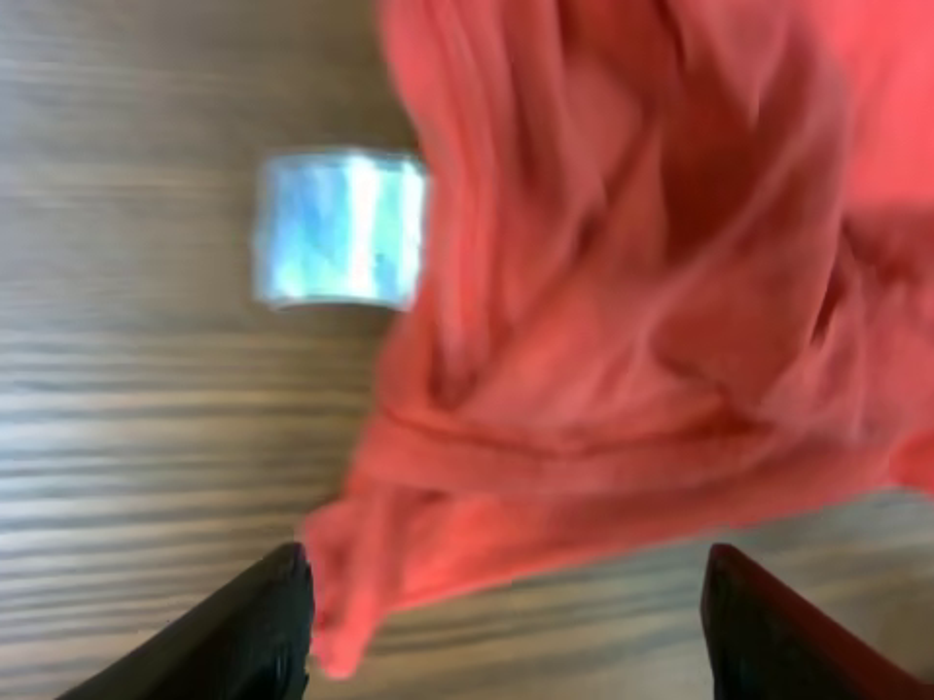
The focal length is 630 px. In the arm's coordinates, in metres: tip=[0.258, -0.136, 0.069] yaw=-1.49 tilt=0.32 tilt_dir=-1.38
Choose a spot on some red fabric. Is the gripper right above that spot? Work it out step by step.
Red fabric: at (755, 152)
Going straight down, the gripper lands at: (417, 367)
Gap right in the image ≈ 0.085 m
Gap up in the image ≈ 0.052 m
Image right, in the arm's axes = (cos(yaw), sin(yaw)) = (cos(-1.49), sin(-1.49)) = (0.081, -0.997)
Image up, in the arm's axes = (-sin(yaw), cos(yaw)) = (0.997, 0.081)
Move = gap right × image right + gap up × image up = 0.085 × (0.081, -0.997) + 0.052 × (0.997, 0.081) = (0.059, -0.081) m
New position = tip + move = (0.258, -0.136) + (0.059, -0.081) = (0.317, -0.217) m
Length of the move = √(0.059² + (-0.081)²) = 0.100 m
Lined up (within 0.02 m)? 0.100 ≥ 0.02, so no
